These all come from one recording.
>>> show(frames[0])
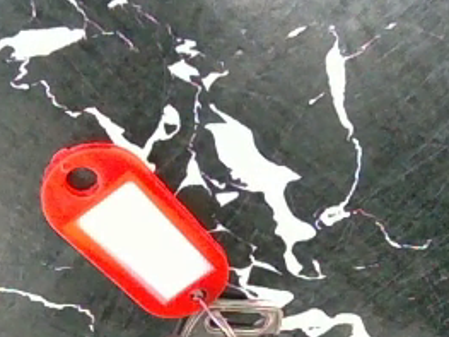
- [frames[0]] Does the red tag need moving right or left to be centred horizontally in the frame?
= right
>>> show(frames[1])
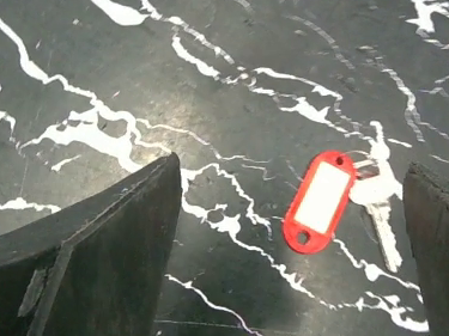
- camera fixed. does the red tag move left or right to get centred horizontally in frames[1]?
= left
